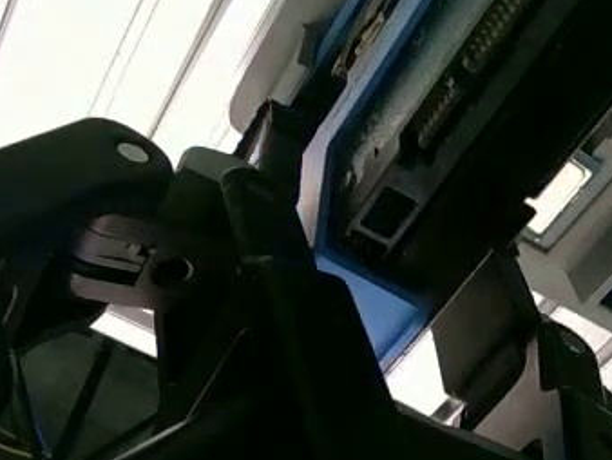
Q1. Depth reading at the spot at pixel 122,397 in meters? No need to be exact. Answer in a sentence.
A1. I'd say 1.44 metres.

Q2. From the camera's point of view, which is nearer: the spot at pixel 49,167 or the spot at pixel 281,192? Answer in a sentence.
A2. The spot at pixel 49,167 is the nearer one.

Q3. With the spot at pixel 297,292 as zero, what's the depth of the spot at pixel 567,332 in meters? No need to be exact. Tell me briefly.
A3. Roughly 0.03 metres farther from the camera.

